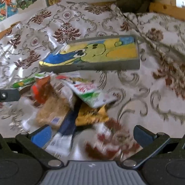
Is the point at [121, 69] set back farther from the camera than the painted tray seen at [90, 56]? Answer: No
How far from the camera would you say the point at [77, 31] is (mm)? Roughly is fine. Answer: Relative to the camera, the point at [77, 31] sits at a depth of 673 mm.
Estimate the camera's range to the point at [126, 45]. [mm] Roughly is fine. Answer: The point at [126, 45] appears at a camera distance of 507 mm.
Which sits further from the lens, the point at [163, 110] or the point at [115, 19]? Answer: Looking at the point at [115, 19] and the point at [163, 110], the one further back is the point at [115, 19].
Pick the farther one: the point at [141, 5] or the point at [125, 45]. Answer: Given the point at [141, 5] and the point at [125, 45], the farther one from the lens is the point at [141, 5].
